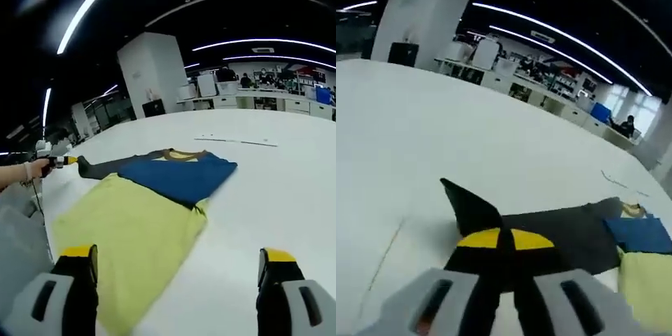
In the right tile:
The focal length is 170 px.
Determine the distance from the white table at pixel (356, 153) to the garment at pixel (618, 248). 52.0cm.
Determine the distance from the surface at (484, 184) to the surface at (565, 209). 15.4cm.
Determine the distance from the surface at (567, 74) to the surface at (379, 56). 598.0cm.
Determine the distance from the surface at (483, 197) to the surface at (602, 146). 85.5cm.
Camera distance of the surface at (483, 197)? 26.6cm.
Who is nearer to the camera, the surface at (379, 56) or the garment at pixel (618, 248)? The garment at pixel (618, 248).
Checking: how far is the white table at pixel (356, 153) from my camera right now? 23.2cm.
